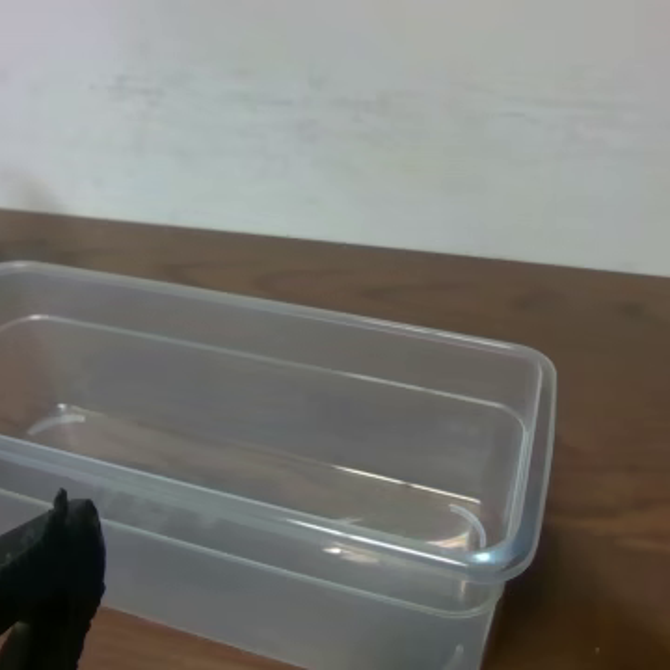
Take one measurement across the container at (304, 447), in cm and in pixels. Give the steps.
True span: about 15.8 cm
Edge pixels: (144, 617), (201, 291)
Span in the image = sqrt((201 - 144)^2 + (617 - 291)^2) = 331 px
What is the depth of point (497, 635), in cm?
26.6
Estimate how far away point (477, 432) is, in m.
0.309
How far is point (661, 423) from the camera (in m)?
0.398
